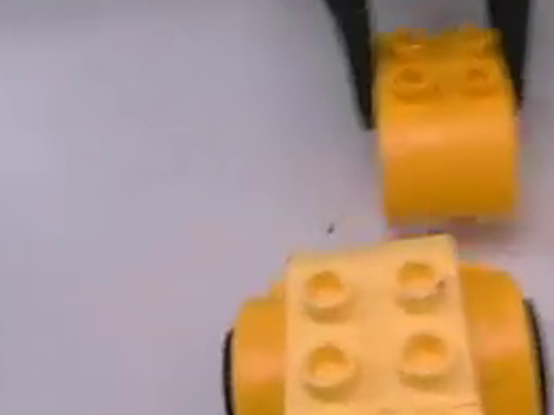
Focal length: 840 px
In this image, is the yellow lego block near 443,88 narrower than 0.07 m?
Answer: Yes.
